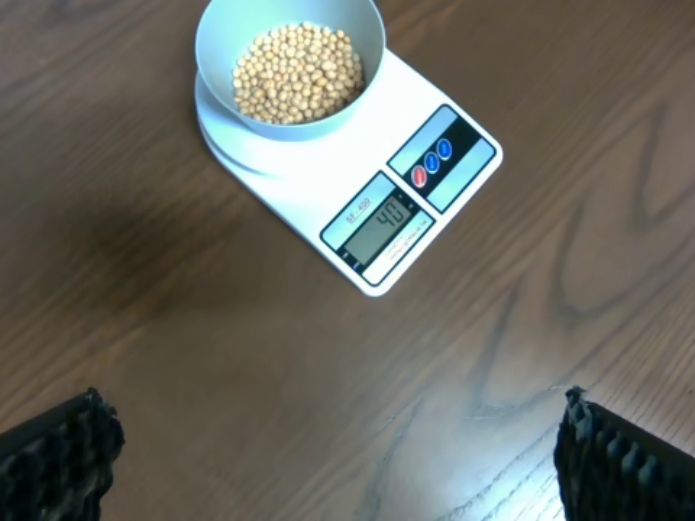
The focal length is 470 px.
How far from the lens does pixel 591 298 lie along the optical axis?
349mm

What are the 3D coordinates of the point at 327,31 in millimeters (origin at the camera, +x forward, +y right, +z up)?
(339, -14, 166)

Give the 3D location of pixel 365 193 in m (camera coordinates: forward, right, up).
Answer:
(0.341, 0.013, 0.049)

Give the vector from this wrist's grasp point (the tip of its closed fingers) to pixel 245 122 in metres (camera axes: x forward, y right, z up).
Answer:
(0.206, -0.063, 0.123)

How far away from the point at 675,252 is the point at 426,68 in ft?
0.791

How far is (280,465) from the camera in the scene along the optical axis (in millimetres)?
320

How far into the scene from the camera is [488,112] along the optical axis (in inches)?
14.99

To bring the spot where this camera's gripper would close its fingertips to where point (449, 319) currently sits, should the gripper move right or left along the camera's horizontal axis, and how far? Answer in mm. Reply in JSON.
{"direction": "right", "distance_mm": 76}

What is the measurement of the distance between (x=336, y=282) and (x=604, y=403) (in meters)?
0.209

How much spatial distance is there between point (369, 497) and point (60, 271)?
277 millimetres

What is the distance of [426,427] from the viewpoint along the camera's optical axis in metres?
0.327

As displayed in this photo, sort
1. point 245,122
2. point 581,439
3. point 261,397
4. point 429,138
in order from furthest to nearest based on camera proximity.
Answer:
point 429,138 > point 261,397 > point 245,122 > point 581,439

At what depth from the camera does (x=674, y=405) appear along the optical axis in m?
0.333

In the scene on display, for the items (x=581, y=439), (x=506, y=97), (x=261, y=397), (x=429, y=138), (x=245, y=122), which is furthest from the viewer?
(x=506, y=97)

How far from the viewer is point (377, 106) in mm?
352

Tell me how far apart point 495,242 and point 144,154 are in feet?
0.925

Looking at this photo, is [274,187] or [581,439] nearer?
[581,439]

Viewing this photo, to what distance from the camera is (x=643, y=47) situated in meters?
0.397

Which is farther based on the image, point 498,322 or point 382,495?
point 498,322

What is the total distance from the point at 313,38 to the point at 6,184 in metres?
0.263

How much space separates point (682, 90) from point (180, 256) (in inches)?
16.80

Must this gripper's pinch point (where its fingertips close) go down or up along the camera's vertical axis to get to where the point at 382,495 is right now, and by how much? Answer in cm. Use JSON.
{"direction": "down", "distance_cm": 12.5}

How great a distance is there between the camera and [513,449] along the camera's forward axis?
32.5 centimetres

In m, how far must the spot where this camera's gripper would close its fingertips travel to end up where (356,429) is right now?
0.245

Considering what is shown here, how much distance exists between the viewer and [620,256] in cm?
35.6

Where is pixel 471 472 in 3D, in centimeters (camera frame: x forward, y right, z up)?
(32.1, 8.5, -14.5)

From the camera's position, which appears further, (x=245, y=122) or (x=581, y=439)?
(x=245, y=122)
